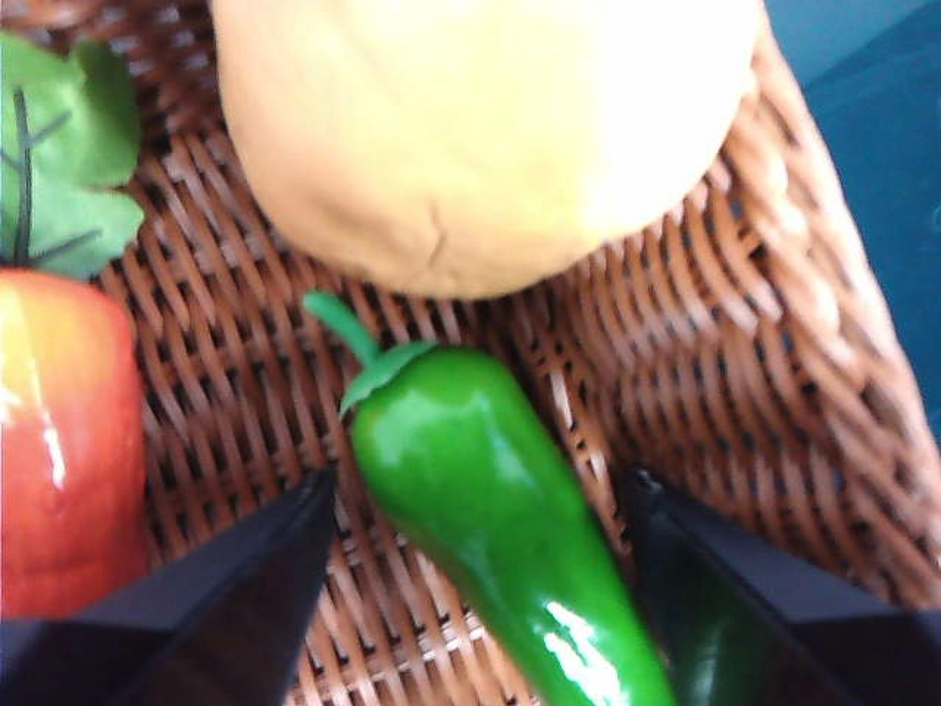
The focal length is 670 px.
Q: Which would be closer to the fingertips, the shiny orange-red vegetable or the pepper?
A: the pepper
